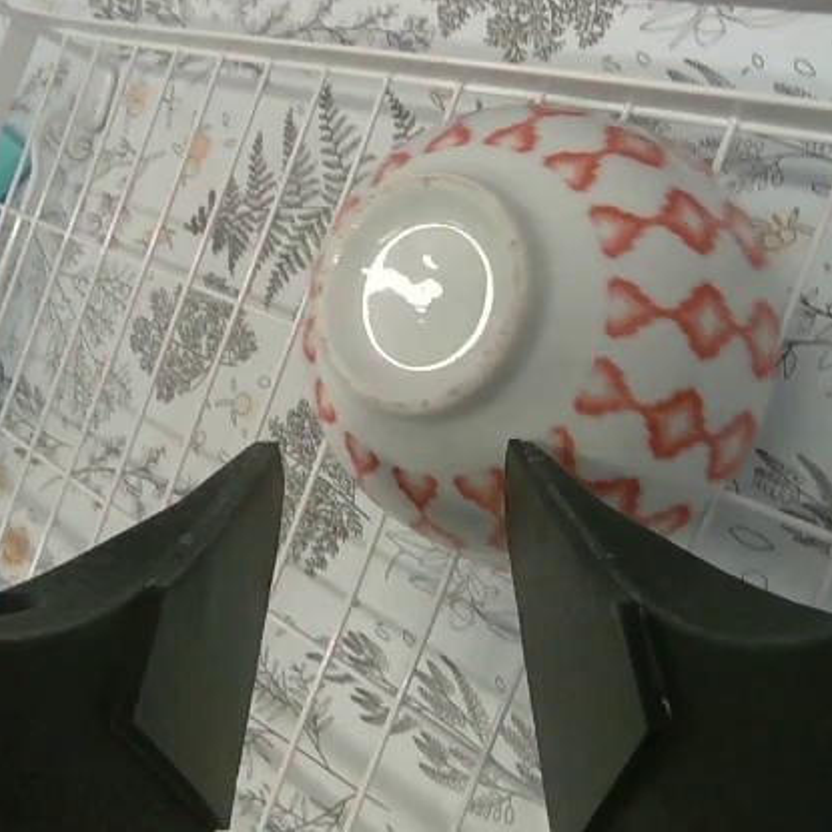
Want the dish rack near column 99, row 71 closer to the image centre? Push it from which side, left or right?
left

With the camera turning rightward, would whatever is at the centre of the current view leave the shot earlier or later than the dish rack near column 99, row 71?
later

